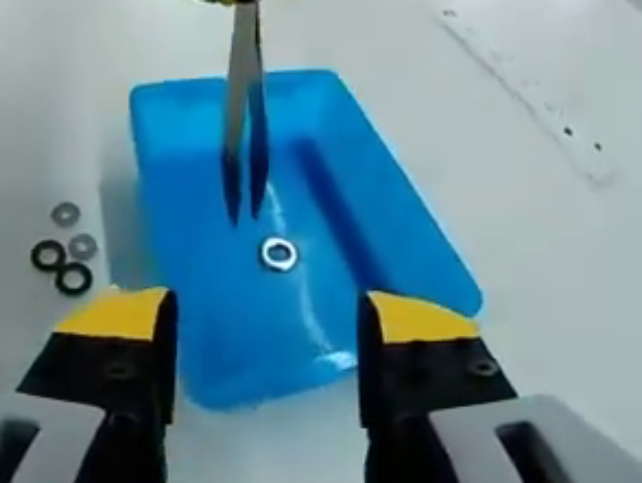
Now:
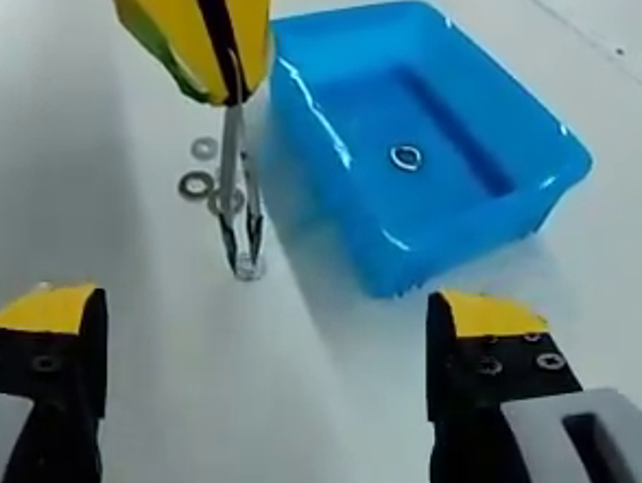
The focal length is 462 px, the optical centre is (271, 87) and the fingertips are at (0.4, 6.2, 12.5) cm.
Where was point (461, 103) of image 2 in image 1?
[354, 195]
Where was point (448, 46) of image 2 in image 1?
[349, 128]
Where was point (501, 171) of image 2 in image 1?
[386, 281]
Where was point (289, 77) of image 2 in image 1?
[146, 154]
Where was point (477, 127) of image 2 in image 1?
[367, 225]
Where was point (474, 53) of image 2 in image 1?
[373, 141]
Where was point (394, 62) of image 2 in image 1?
[291, 135]
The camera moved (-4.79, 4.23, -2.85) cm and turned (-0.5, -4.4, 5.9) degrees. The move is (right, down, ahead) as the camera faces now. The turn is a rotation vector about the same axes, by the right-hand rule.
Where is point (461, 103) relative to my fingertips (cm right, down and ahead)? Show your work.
In image 1: (354, 195)
Lens distortion: small
Corrected for the turn = (354, 195) rotated by (0.5, 4.4, -5.9) degrees = (402, 182)
Parallax in y = 182 - 103 = 79 px
Pixels from centre = 182 - 87 = 95 px
Depth = (focal length * move down - pixels from centre * move ahead) / parallax = (462 * 4.23 - 95 * (-2.85)) / 79 = (1954.26 - (-270.75)) / 79 = 2225.01 / 79 = 28.2 cm
Right of the camera ≈ 12.3 cm
Down from the camera ≈ 1.0 cm
From the fingertips = (right, down, depth) - fingertips = (12.3, 1.0, 28.2) - (0.4, 6.2, 12.5) = (11.9, -5.2, 15.7) cm
Between the fingers? no
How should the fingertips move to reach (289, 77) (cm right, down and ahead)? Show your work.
In image 1: (146, 154)
Lens distortion: small
Corrected for the turn = (146, 154) rotated by (0.5, 4.4, -5.9) degrees = (191, 159)
Parallax in x = 191 - 289 = -98 px
Pixels from centre = 191 - 271 = -80 px
Depth = (focal length * move right - pixels from centre * move ahead) / parallax = (462 * (-4.79) - (-80) * (-2.85)) / (-98) = (-2212.98 - 228) / (-98) = -2440.98 / (-98) = 24.9 cm
Right of the camera = (x - centre x) * depth / focal length = (289 - 271) * 24.9 / 462 = 1.0 cm
Down from the camera = (y - centre y) * depth / focal length = (77 - 87) * 24.9 / 462 = -0.5 cm
From the fingertips = (right, down, depth) - fingertips = (1.0, -0.5, 24.9) - (0.4, 6.2, 12.5) = (0.6, -6.7, 12.4) cm
Between the fingers? no
